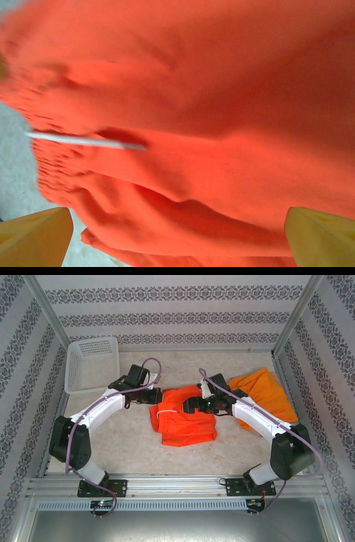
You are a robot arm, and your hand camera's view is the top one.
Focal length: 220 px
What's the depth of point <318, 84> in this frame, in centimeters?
13.4 centimeters.
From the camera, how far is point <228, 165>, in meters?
0.156 meters.
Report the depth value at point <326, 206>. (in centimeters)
14.1 centimeters.
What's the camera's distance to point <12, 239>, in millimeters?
66 millimeters.
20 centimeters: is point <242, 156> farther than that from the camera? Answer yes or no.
No.
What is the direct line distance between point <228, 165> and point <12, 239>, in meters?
0.125 meters.
